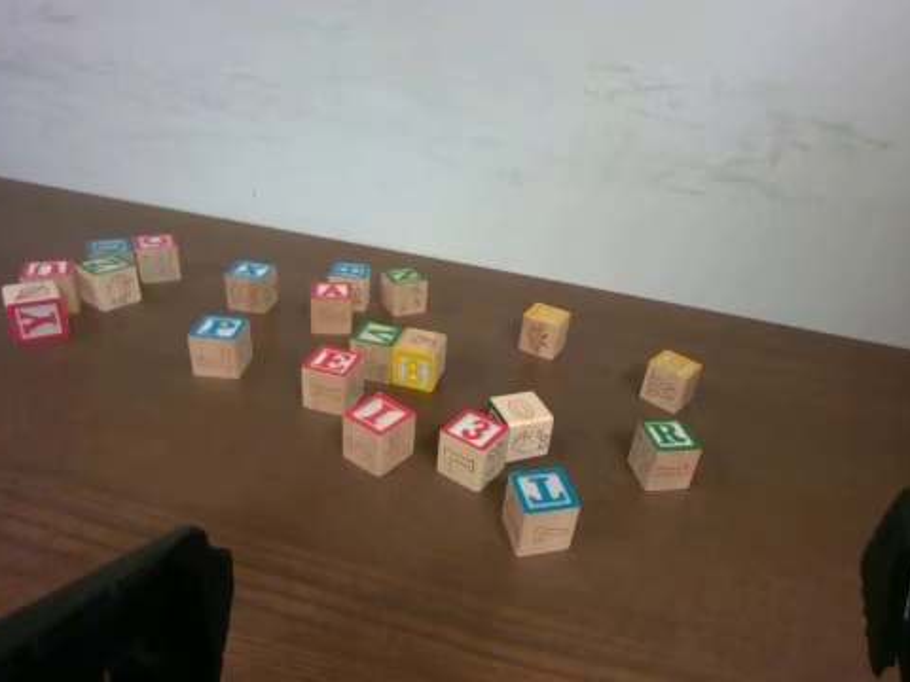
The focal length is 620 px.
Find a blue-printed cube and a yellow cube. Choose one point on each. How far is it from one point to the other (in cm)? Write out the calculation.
Blue-printed cube: pixel (222, 341), depth ≈ 39.6 cm
Yellow cube: pixel (419, 351), depth ≈ 42.0 cm
Difference in the image plane ≈ 12.4 cm
Depth difference = 42.0 − 39.6 = 2.4 cm
Straight-line distance = √(difference in the image plane² + depth difference²) = √(12.4² + 2.4²) = 12.6 cm
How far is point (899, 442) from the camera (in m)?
0.462
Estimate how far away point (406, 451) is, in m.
0.364
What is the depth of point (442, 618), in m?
0.278
